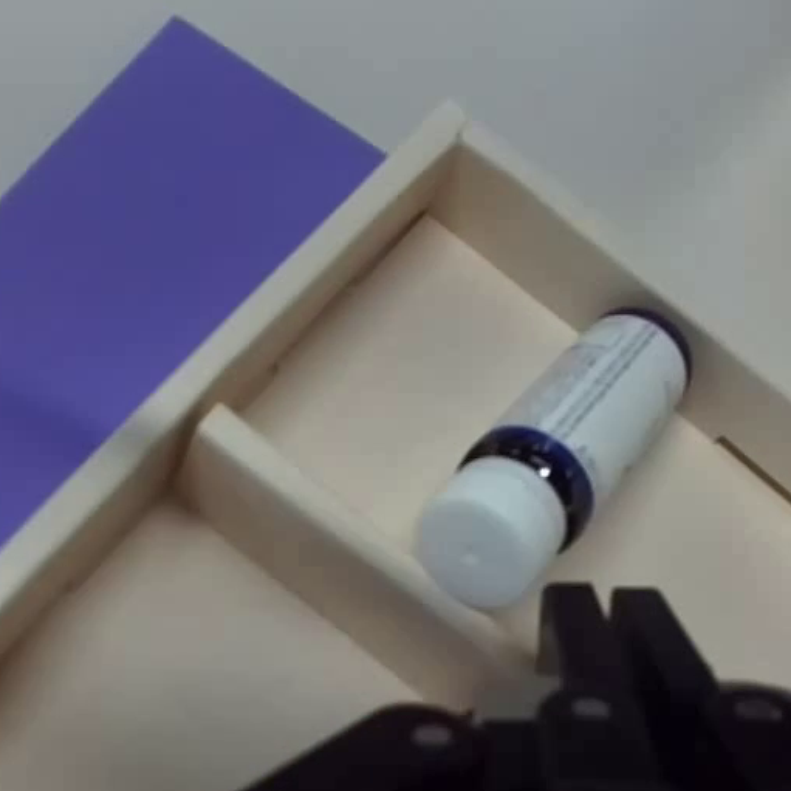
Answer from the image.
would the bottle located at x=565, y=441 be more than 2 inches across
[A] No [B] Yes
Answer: [A] No
